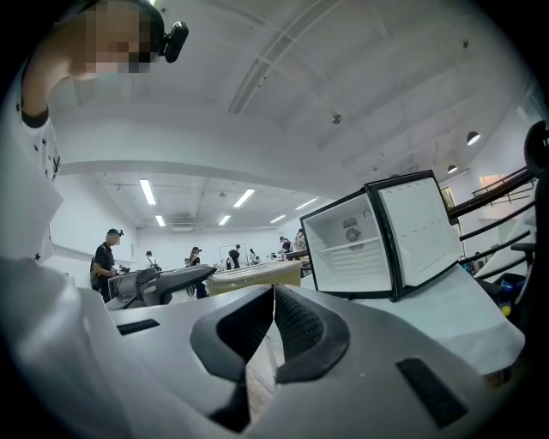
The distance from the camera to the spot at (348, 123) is 2.38 m.
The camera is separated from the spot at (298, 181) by 2.22 m.
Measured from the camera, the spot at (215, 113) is 1.60 m away.
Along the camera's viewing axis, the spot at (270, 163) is 1.95 m out.
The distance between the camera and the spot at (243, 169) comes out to 1.62 m.
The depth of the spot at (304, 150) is 2.66 m.
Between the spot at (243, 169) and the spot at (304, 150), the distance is 1.73 m.
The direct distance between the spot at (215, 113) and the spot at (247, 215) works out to 3.87 m.
